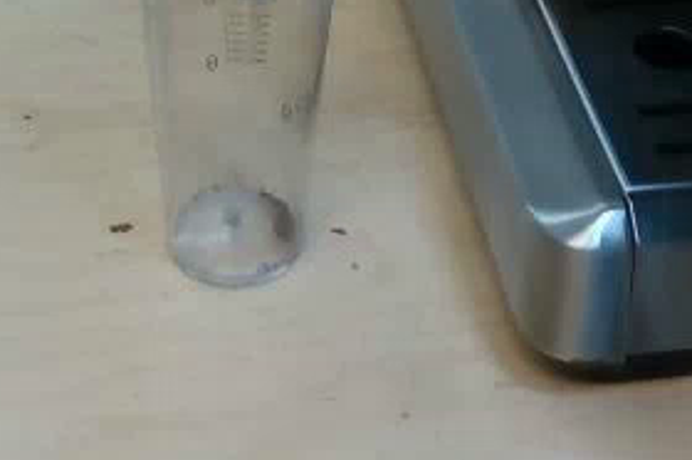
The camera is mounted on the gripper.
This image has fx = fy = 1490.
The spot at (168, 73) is 7.3 cm above the tabletop.
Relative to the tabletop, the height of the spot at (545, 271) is 3.8 cm.
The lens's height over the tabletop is 31.9 cm.
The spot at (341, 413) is 0.0 cm above the tabletop.
